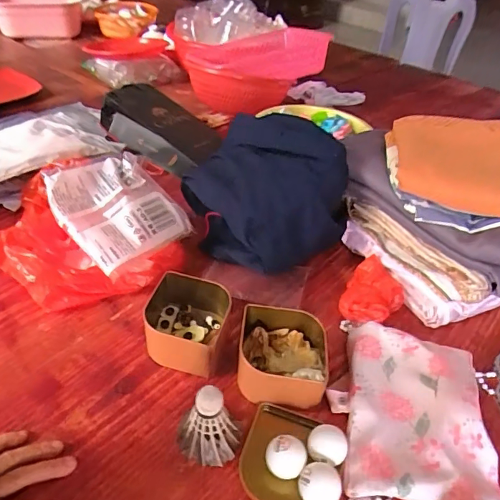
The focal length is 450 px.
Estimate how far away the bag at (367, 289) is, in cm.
63.0
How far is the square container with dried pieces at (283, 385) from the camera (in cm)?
52.9
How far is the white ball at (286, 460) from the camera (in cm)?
44.8
